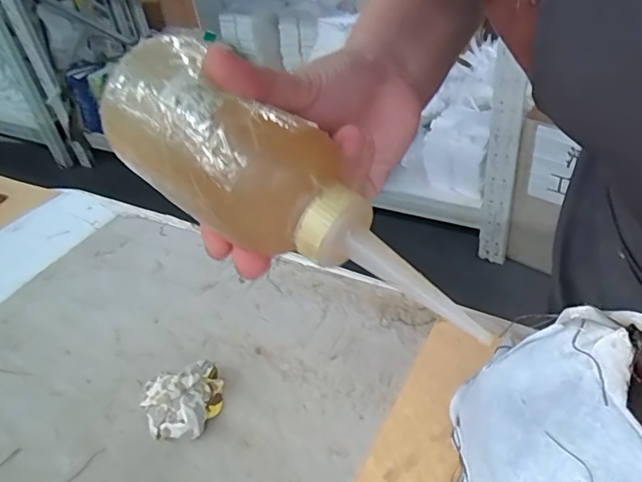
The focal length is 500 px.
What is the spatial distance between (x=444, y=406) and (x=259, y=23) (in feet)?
7.771

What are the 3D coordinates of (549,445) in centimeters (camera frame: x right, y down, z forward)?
(7.0, 6.3, 15.2)

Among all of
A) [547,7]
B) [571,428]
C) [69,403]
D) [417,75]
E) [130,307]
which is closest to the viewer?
[571,428]

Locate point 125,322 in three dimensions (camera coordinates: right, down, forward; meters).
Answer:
(-0.179, 0.075, 0.462)

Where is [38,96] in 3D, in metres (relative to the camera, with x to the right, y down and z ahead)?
(-1.331, -0.680, 2.388)

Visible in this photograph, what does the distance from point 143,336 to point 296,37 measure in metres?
2.093

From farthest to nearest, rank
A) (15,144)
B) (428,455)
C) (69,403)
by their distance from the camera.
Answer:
(15,144) → (69,403) → (428,455)

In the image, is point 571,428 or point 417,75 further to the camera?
point 417,75

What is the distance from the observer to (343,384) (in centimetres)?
38.8

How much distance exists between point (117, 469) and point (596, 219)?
0.431m

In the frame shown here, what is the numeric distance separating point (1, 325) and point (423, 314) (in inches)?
15.44

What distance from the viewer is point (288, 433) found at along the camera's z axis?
1.187 ft

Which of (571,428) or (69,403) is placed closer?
(571,428)

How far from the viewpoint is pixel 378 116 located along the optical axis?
0.253 meters

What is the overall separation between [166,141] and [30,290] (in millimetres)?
404

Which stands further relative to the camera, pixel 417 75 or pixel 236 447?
pixel 236 447

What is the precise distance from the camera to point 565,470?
0.147 meters

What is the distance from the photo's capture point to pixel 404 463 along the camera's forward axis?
333 mm

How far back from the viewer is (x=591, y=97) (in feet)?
0.701

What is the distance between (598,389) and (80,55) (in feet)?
8.984

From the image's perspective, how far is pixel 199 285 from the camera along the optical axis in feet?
1.611

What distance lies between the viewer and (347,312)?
17.38 inches

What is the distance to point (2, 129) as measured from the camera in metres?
2.143
